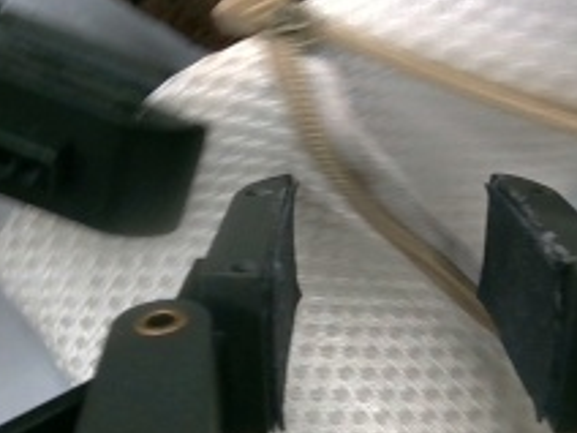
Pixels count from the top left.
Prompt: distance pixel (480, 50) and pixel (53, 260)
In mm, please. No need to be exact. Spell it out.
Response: eighty-eight millimetres

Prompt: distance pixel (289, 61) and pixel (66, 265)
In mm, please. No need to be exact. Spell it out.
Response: fifty-eight millimetres

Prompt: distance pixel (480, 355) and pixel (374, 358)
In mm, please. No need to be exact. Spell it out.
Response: nineteen millimetres

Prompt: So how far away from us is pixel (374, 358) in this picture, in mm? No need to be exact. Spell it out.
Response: one hundred four millimetres

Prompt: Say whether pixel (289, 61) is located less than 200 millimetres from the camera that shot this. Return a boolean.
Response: true

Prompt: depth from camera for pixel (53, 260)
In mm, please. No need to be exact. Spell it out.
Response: one hundred twenty millimetres

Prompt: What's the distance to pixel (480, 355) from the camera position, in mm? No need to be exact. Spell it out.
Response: one hundred millimetres

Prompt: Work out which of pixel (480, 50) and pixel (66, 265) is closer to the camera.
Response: pixel (480, 50)

